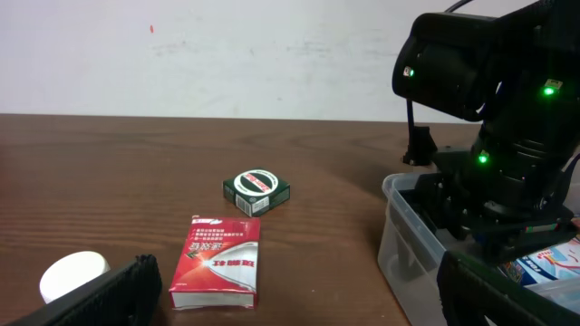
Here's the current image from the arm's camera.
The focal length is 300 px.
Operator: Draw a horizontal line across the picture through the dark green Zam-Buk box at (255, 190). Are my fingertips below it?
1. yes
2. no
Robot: 1. yes
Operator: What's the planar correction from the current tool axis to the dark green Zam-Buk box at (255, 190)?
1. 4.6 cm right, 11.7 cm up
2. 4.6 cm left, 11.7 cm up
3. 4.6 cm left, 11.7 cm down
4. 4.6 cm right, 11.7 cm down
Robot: 3. 4.6 cm left, 11.7 cm down
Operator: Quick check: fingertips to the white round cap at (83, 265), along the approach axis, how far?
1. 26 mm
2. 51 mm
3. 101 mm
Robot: 2. 51 mm
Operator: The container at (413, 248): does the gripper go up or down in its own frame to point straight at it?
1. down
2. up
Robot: 1. down
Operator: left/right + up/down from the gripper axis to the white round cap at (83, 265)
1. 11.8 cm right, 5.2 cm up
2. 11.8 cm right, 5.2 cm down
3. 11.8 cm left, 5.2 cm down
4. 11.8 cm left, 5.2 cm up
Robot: 3. 11.8 cm left, 5.2 cm down
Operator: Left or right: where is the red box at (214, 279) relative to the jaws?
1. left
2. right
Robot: 1. left
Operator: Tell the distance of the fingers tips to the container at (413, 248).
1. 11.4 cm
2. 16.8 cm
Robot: 2. 16.8 cm
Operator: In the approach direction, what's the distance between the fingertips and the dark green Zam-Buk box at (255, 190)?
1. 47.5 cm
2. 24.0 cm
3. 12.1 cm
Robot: 2. 24.0 cm
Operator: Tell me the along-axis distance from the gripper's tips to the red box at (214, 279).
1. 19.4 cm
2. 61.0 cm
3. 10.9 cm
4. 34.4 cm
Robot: 3. 10.9 cm
